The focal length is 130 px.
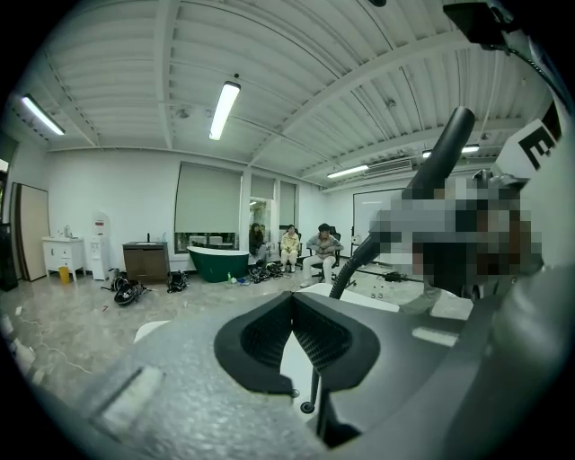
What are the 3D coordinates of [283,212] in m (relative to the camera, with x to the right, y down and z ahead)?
(-0.187, -0.465, 4.003)

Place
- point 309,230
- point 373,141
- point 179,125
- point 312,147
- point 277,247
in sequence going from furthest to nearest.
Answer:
point 309,230 → point 277,247 → point 312,147 → point 373,141 → point 179,125

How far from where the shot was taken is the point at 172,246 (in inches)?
89.63

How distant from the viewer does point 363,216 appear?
6.573 feet

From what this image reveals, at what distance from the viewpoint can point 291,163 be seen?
3.460 m

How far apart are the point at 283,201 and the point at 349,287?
2849 millimetres

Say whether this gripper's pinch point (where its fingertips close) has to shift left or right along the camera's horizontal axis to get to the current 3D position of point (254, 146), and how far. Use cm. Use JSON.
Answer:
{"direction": "left", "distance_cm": 75.4}

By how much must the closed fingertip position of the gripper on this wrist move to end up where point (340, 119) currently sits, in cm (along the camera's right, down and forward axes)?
(76.7, -173.9, 157.8)

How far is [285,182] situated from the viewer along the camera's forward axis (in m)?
4.001

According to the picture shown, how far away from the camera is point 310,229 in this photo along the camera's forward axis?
455.8 cm

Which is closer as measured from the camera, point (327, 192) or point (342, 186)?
point (342, 186)

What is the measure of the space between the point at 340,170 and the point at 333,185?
5.021 ft

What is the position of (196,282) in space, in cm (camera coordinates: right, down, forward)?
(-168.8, 98.8, 207.0)

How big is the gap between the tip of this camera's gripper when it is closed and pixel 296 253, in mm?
3017

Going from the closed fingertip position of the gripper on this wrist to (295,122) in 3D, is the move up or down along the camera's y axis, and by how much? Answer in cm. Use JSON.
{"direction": "up", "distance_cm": 158.8}

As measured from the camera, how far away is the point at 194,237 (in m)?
2.632

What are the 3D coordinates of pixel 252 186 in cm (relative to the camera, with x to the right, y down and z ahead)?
(-97.6, -108.0, 335.5)

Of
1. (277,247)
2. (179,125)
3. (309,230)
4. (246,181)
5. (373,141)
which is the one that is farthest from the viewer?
(309,230)

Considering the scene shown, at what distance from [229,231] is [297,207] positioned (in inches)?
85.70

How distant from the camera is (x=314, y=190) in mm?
4670

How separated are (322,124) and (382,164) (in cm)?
200.8

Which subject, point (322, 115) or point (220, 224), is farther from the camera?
point (220, 224)

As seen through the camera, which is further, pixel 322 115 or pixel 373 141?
pixel 373 141

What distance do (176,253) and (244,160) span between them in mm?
2607

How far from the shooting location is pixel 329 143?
7.907 feet

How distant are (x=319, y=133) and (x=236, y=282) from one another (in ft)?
10.253

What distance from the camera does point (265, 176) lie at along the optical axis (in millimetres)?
3544
